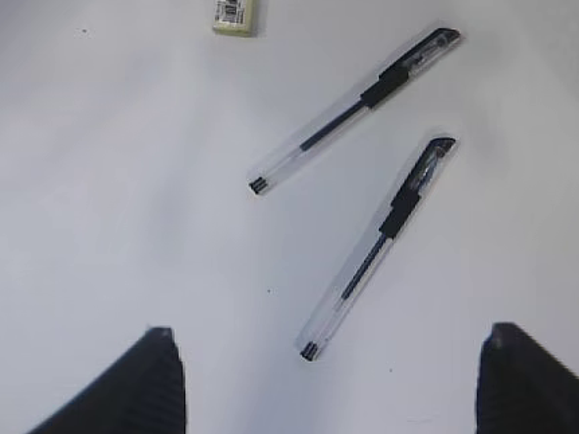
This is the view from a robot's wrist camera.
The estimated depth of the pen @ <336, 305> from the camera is 37.7 centimeters.
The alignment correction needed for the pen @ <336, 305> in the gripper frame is 0.8 centimeters right and 13.4 centimeters down.
